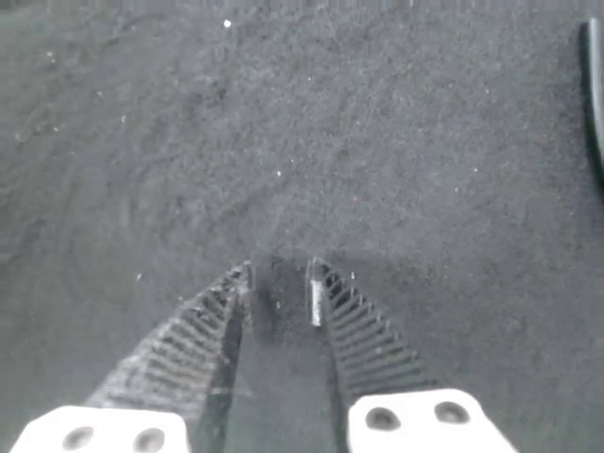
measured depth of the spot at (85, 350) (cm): 13.0
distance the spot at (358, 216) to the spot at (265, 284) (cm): 3.4
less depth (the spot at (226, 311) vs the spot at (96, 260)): spot at (226, 311)
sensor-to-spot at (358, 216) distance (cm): 12.7
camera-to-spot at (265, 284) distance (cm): 12.8
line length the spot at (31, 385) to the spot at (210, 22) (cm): 12.1
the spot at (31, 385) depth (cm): 13.1
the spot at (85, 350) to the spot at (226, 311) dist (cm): 5.6
